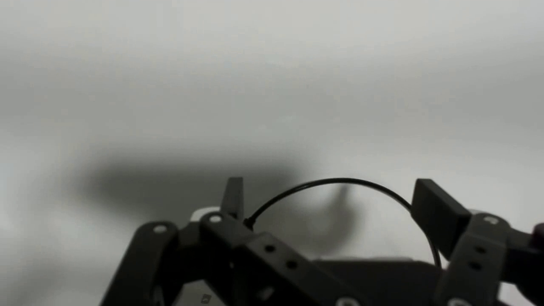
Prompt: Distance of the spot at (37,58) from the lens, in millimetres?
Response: 170 millimetres

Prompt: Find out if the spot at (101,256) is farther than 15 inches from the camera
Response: no

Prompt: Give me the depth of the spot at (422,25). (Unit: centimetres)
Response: 19.6 centimetres

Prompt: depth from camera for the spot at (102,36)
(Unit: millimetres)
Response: 170 millimetres

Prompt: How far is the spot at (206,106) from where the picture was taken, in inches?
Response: 7.7 inches

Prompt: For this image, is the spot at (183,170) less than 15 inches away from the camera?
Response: yes

